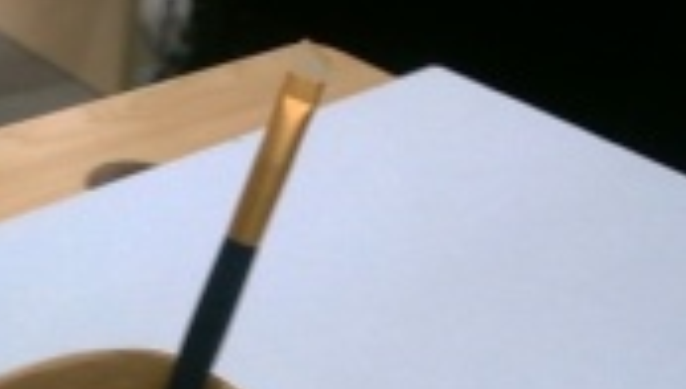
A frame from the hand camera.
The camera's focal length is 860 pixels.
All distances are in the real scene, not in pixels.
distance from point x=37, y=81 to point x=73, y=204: 1.75 m
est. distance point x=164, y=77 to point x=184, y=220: 1.60 m
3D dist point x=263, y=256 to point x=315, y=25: 1.04 m
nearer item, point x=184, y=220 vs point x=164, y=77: point x=184, y=220
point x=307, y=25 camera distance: 1.37 m
